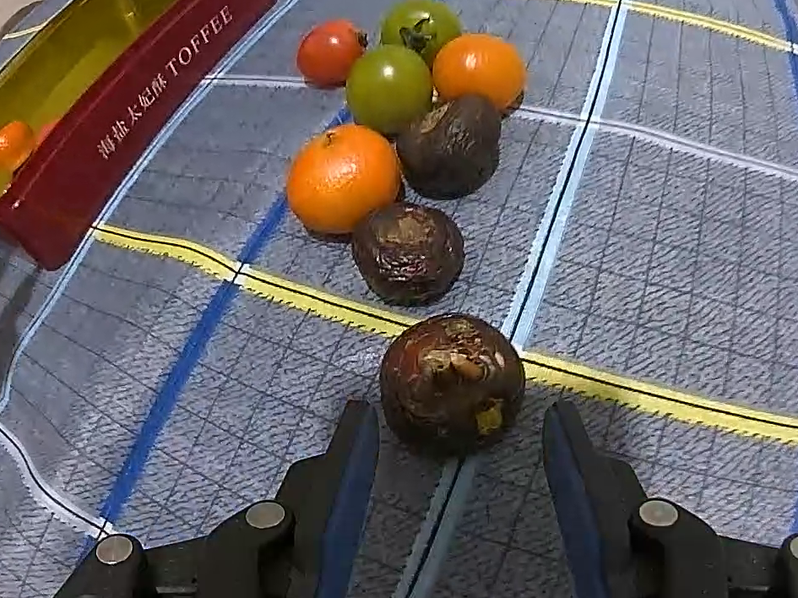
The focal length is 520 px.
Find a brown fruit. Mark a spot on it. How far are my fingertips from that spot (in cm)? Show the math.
Where the fingertips would meet: at (461, 425), depth: about 12.9 cm
Brown fruit: at (450, 377), depth: about 11.7 cm
Forward = object depth - fingertip depth = 11.7 - 12.9 = -1.2 cm
Right of the fingertips: about -0.3 cm
Down from the fingertips: about -1.5 cm
Distance = sqrt(forward^2 + right^2 + down^2) = sqrt((-1.2)^2 + (-0.3)^2 + (-1.5)^2) = 1.9 cm
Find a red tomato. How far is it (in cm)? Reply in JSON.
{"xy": [333, 46], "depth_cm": 21.6}
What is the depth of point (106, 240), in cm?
20.1
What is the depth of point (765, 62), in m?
0.22
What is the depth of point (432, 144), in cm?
17.3
